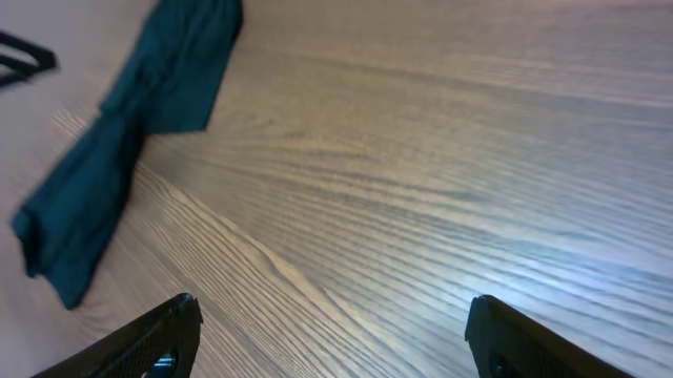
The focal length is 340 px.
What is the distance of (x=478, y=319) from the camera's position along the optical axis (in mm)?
90

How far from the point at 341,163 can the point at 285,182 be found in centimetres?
6.3

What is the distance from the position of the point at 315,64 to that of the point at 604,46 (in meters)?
0.264

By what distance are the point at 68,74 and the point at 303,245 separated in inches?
28.62

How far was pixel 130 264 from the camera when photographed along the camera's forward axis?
41.1 centimetres

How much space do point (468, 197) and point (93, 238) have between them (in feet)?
1.551

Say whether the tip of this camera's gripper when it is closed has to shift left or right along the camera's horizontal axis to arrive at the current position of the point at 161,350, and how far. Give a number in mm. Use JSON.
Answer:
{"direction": "left", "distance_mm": 38}

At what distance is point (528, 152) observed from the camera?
0.249 meters

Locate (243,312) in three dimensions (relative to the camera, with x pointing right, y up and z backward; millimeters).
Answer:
(-83, -115, -312)

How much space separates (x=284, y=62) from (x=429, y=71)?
186 millimetres

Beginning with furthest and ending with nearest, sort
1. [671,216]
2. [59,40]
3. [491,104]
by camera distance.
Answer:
1. [59,40]
2. [491,104]
3. [671,216]

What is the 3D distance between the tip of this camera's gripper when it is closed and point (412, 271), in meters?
0.175

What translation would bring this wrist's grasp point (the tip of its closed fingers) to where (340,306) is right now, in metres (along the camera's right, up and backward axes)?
(0.006, -0.060, -0.177)

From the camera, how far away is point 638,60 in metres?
0.237

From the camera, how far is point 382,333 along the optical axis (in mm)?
250

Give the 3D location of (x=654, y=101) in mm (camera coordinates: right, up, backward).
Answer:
(213, 57, -224)

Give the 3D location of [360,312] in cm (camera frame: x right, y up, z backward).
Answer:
(2.1, -9.7, -26.3)

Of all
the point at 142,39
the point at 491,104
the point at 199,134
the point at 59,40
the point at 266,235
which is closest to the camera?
the point at 491,104

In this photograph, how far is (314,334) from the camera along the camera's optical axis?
0.897 ft

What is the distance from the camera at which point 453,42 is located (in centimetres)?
31.4

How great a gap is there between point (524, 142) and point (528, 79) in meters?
0.056

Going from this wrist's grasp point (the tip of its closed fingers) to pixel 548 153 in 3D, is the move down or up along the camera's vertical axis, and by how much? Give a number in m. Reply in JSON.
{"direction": "up", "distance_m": 0.059}

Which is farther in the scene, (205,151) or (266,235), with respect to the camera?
(205,151)

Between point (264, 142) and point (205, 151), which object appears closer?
point (264, 142)

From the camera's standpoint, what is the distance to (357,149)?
320mm

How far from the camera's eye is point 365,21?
37.7 centimetres
